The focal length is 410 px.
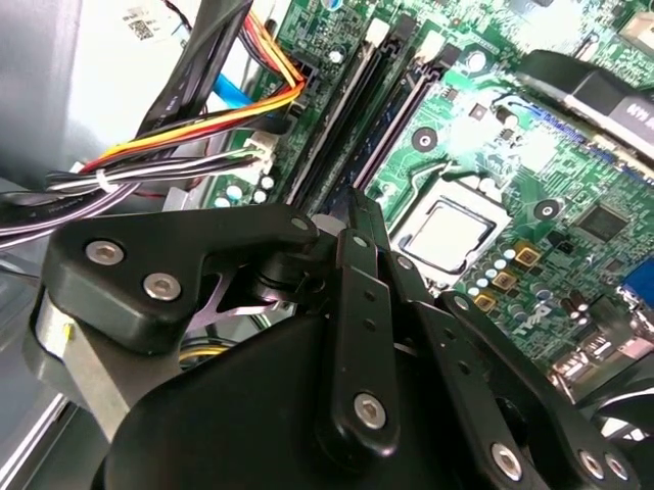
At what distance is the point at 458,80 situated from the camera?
0.18m

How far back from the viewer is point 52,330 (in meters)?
0.07

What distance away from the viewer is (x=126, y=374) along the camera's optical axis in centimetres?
6.7

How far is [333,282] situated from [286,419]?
1.61 inches

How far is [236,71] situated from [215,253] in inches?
4.93

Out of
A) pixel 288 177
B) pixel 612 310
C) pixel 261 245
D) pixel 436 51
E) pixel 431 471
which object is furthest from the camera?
pixel 612 310

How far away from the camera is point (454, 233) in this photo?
8.30 inches

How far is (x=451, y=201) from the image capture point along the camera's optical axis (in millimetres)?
203

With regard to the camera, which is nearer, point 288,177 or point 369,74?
point 369,74

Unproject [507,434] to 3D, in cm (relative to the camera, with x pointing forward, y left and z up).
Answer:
(7.1, -3.2, -3.4)

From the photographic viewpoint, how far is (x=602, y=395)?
0.20 m

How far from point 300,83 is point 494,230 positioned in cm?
12.3

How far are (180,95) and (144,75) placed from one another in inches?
3.35

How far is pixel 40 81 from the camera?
203 millimetres

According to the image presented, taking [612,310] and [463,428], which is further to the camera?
[612,310]

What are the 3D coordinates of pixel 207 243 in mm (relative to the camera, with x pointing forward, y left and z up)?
(89, 26, 0)

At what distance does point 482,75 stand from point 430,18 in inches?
1.30

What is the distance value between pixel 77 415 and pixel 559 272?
0.28m

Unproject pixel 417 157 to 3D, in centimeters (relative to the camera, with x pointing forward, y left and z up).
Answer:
(19.6, -4.4, 4.1)

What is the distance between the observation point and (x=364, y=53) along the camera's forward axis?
156 mm

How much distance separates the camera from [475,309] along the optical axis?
0.392 feet

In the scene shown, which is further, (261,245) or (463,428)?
(261,245)

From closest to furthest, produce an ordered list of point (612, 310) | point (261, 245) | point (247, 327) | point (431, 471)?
point (431, 471) < point (261, 245) < point (612, 310) < point (247, 327)
